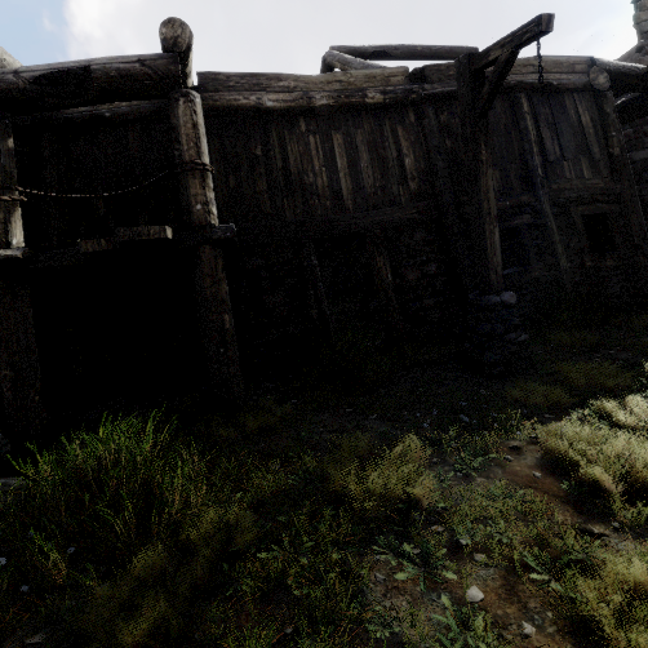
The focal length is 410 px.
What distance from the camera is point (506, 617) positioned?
98.4 inches

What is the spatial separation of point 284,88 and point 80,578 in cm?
793

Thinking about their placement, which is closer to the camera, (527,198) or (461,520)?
(461,520)

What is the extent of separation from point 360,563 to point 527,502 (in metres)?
1.50

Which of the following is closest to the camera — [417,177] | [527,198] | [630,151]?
[417,177]

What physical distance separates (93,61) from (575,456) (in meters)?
6.94

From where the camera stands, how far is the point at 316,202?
786cm

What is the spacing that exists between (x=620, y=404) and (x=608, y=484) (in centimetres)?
206

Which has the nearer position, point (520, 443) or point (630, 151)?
point (520, 443)

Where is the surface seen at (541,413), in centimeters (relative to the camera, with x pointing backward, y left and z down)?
(-510, -264, 106)

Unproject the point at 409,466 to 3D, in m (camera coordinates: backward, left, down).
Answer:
(-3.75, -0.76, 1.23)

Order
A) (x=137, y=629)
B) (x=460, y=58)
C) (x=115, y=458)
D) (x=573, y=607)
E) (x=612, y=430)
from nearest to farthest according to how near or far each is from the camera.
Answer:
1. (x=137, y=629)
2. (x=573, y=607)
3. (x=115, y=458)
4. (x=612, y=430)
5. (x=460, y=58)

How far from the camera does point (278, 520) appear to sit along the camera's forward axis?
347 centimetres

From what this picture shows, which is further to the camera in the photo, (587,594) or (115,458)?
(115,458)

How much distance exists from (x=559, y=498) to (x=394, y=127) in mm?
7319

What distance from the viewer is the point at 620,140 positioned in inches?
370

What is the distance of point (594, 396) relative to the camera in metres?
5.30

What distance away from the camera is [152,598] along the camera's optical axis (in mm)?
2617

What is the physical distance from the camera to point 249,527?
319cm

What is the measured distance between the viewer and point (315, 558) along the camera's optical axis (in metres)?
2.98

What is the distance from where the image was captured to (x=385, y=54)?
12.9m

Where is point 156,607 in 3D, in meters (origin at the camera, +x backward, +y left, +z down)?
(-2.61, 1.00, 1.67)

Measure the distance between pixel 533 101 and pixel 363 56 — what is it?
6.34 meters
